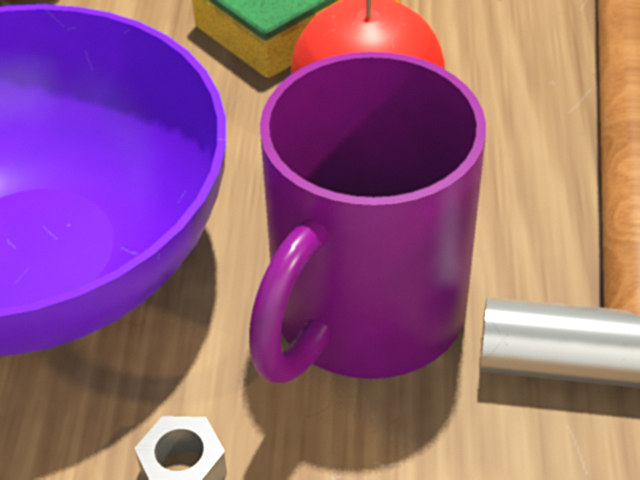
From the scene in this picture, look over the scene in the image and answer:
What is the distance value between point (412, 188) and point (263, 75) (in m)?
0.121

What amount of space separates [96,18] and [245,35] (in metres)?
0.078

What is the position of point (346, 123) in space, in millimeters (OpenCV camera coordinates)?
(9, -42, 432)

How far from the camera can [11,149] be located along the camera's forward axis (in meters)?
0.499

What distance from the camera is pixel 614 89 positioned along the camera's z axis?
19.63 inches

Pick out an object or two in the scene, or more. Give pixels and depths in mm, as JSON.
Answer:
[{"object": "nut", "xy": [178, 440], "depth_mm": 407}]

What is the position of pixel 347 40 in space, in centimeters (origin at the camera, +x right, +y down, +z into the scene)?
(1.1, -7.8, 47.1)

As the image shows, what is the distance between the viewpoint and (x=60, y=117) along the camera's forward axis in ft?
1.641

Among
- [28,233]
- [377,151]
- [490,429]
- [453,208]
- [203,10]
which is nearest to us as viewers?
[453,208]

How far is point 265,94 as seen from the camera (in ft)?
1.756

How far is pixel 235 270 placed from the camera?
1.529 ft

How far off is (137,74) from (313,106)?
10.0 centimetres

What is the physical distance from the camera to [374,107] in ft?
1.403

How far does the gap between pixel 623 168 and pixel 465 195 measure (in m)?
0.111

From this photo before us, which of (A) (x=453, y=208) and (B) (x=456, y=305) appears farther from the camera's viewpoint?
(B) (x=456, y=305)

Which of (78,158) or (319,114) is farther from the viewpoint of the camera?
(78,158)

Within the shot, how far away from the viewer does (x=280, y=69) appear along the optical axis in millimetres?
542

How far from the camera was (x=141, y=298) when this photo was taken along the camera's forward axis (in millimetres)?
410
